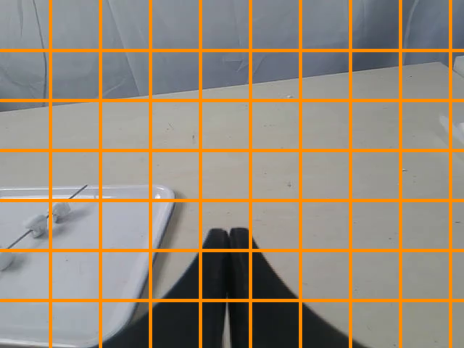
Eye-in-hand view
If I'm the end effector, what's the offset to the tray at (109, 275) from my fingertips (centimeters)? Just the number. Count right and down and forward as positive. (-11.1, +14.8, +17.7)
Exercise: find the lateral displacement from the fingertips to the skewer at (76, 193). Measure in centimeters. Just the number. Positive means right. -18.6
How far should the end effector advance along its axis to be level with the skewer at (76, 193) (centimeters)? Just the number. 29.9
